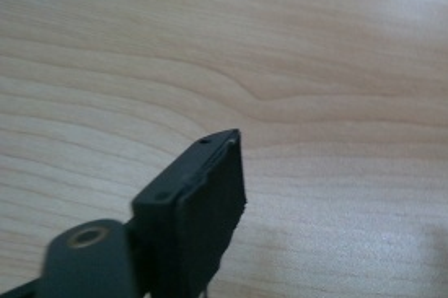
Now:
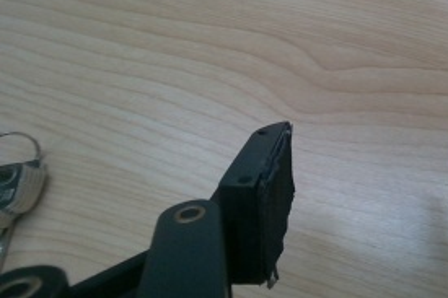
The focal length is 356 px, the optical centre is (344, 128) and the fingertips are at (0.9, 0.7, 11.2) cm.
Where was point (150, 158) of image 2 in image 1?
[50, 213]
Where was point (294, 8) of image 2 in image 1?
[221, 35]
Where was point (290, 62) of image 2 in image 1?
[220, 93]
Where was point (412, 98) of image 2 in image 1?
[352, 126]
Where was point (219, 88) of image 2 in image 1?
[137, 125]
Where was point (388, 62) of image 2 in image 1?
[325, 89]
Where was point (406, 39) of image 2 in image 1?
[342, 65]
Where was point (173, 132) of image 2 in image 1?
[80, 179]
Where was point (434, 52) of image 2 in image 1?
[370, 78]
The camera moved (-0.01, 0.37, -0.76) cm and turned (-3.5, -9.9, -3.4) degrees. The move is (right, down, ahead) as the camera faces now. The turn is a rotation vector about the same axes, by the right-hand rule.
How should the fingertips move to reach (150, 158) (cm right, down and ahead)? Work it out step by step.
In image 1: (50, 213)
Lens distortion: small
Corrected for the turn = (50, 213) rotated by (3.5, 9.9, 3.4) degrees = (140, 168)
Parallax in x = 140 - 150 = -10 px
Pixels from centre = 140 - 344 = -204 px
Depth = (focal length * move right - pixels from centre * move ahead) / parallax = (356 * (-0.01) - (-204) * (-0.76)) / (-10) = (-3.56 - 155.04) / (-10) = -158.6 / (-10) = 15.9 cm
Right of the camera = (x - centre x) * depth / focal length = (150 - 344) * 15.9 / 356 = -8.7 cm
Down from the camera = (y - centre y) * depth / focal length = (158 - 128) * 15.9 / 356 = 1.3 cm
Offset = (right, down, depth) - fingertips = (-8.7, 1.3, 15.9) - (0.9, 0.7, 11.2) = (-9.6, 0.6, 4.7) cm
Between the fingers? no
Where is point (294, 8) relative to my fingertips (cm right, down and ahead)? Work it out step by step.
In image 1: (221, 35)
Lens distortion: small
Corrected for the turn = (221, 35) rotated by (3.5, 9.9, 3.4) degrees = (291, 11)
Parallax in x = 291 - 294 = -3 px, too small to triangulate
Estimated depth ~ 18.4 cm
Right of the camera = (x - centre x) * depth / focal length = (294 - 344) * 18.4 / 356 = -2.6 cm
Down from the camera = (y - centre y) * depth / focal length = (8 - 128) * 18.4 / 356 = -6.2 cm
Offset = (right, down, depth) - fingertips = (-2.6, -6.2, 18.4) - (0.9, 0.7, 11.2) = (-3.5, -6.9, 7.2) cm
Between the fingers? no
